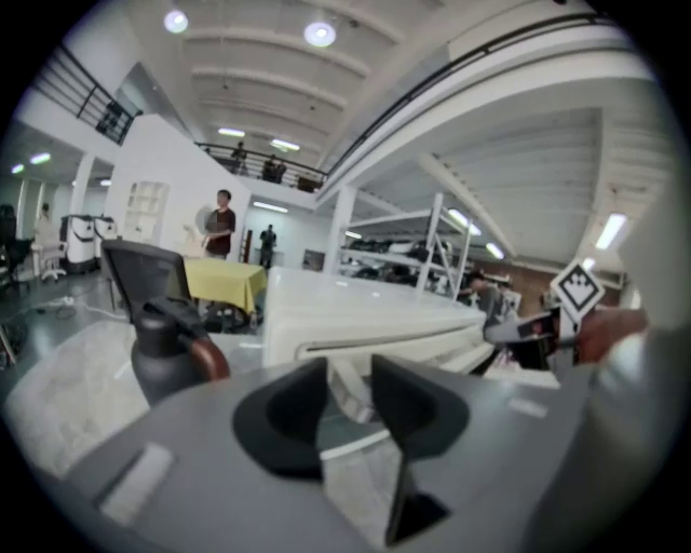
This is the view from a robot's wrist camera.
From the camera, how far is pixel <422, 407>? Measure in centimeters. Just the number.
5.8
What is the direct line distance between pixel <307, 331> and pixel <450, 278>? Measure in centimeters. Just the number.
154.4
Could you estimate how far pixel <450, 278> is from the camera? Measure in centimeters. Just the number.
131.5
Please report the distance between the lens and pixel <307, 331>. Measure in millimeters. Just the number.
111
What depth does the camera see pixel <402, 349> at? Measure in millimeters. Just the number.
158
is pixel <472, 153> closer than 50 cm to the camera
No
